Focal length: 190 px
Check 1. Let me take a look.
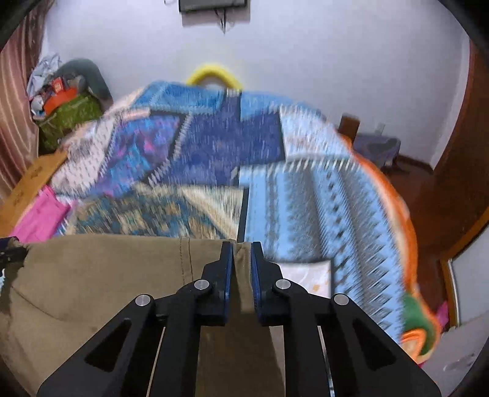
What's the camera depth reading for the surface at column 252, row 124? Looking through the camera, the surface at column 252, row 124 is about 13.3 in away.
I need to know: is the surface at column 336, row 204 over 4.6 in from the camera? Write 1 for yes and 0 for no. 1
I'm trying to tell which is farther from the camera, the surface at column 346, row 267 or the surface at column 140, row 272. Checking the surface at column 346, row 267 against the surface at column 140, row 272, the farther from the camera turns out to be the surface at column 346, row 267.
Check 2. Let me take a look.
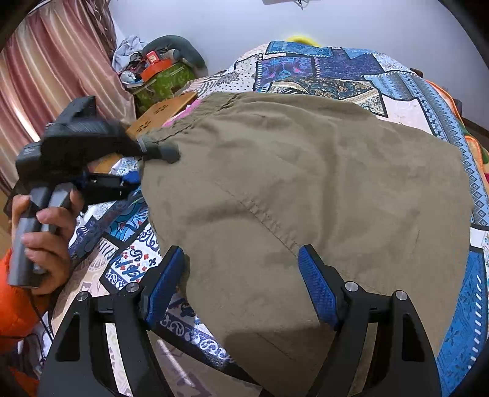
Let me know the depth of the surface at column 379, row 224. The distance from the camera to the surface at column 379, row 224 is 4.1 in.
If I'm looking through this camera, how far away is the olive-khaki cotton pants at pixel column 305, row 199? The estimated depth of the olive-khaki cotton pants at pixel column 305, row 199 from the camera is 5.1 in.
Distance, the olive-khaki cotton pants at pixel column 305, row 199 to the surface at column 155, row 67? distance from the olive-khaki cotton pants at pixel column 305, row 199 to the surface at column 155, row 67 is roughly 64.4 in
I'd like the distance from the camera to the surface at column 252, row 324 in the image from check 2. Judging by eye, the surface at column 252, row 324 in the image from check 2 is 3.3 in from the camera.
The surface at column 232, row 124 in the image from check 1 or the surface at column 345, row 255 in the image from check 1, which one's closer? Measured from the camera, the closer of the surface at column 345, row 255 in the image from check 1 and the surface at column 232, row 124 in the image from check 1 is the surface at column 345, row 255 in the image from check 1.
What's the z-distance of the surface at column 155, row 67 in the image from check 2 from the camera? The distance between the lens and the surface at column 155, row 67 in the image from check 2 is 44.0 in.
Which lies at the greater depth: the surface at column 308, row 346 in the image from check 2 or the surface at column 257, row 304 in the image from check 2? Comparing how far the surface at column 308, row 346 in the image from check 2 and the surface at column 257, row 304 in the image from check 2 are from the camera, the farther is the surface at column 257, row 304 in the image from check 2.
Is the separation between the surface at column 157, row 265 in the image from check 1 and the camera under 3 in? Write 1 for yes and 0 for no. 0
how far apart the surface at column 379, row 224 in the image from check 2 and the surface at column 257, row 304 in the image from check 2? The direct distance between the surface at column 379, row 224 in the image from check 2 and the surface at column 257, row 304 in the image from check 2 works out to 3.8 in.
